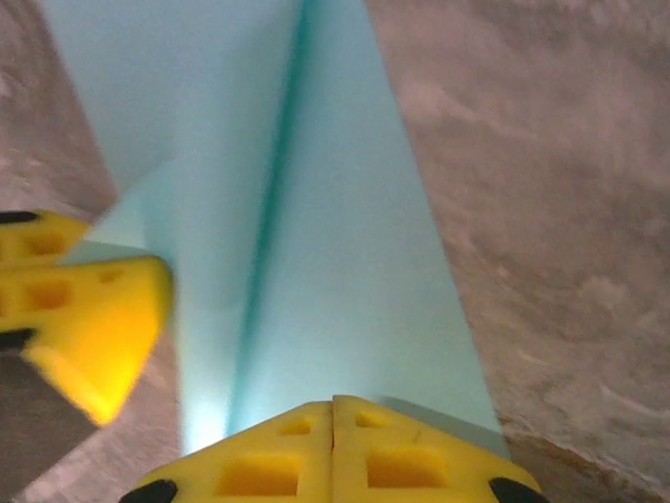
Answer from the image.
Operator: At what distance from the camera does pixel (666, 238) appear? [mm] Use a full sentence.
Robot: The camera sees pixel (666, 238) at a depth of 61 millimetres.
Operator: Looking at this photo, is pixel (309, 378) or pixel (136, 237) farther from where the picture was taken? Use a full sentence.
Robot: Of pixel (309, 378) and pixel (136, 237), the one with the larger depth is pixel (136, 237).
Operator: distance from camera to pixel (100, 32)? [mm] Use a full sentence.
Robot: Relative to the camera, pixel (100, 32) sits at a depth of 128 millimetres.
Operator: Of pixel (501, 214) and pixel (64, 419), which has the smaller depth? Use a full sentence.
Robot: Of the two, pixel (501, 214) and pixel (64, 419), the one nearest the camera is pixel (501, 214).
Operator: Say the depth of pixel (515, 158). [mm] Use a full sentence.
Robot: The camera is separated from pixel (515, 158) by 69 millimetres.
